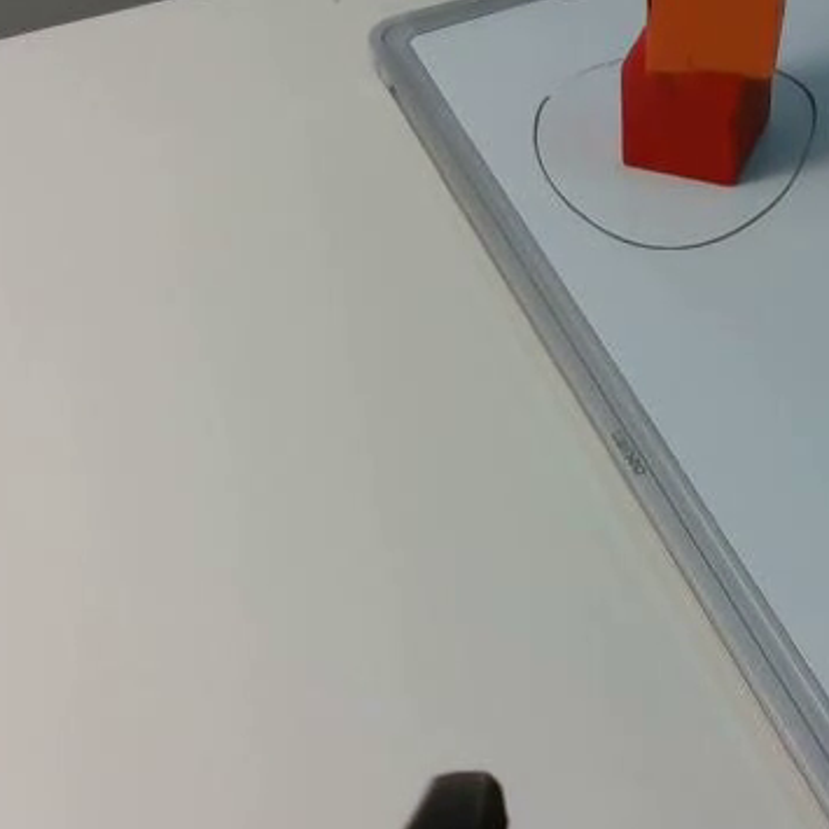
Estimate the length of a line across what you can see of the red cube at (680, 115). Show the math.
Real size ≈ 5.9 cm
Edge pixels: (622, 92), (754, 144)
Size in pixels = √((754 − 622)² + (144 − 92)²) = 142 px
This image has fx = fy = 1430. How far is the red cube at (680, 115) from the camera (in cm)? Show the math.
Distance from the camera = focal length × real size / size in pixels = 1430 × 5.9 / 142 = 59.4 cm
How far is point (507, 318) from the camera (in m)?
0.558
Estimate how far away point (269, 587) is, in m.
0.477
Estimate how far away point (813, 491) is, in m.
0.491
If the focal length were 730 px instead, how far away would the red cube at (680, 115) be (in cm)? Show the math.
Distance from the camera = focal length × real size / size in pixels = 730 × 5.9 / 142 = 30.3 cm
